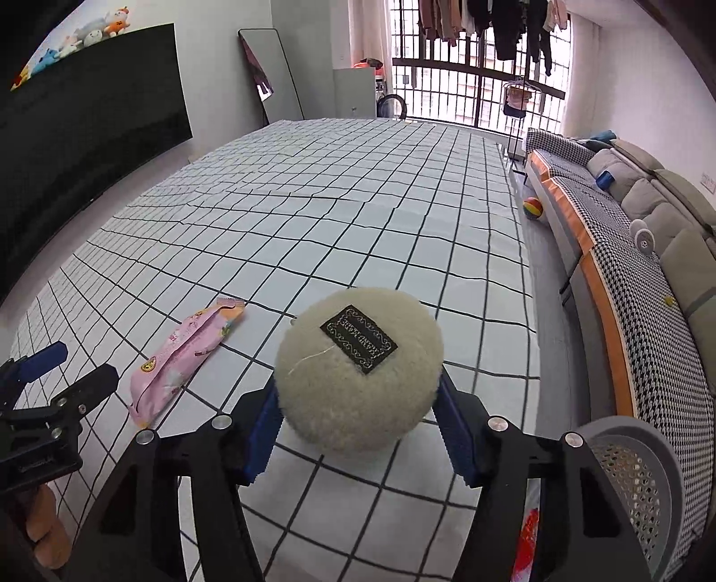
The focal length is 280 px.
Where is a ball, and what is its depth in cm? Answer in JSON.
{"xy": [351, 392], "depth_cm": 8.7}
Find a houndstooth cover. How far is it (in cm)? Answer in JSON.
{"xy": [565, 148], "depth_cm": 163.6}
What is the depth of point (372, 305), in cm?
10.5
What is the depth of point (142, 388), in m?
0.143
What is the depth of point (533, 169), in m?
1.773
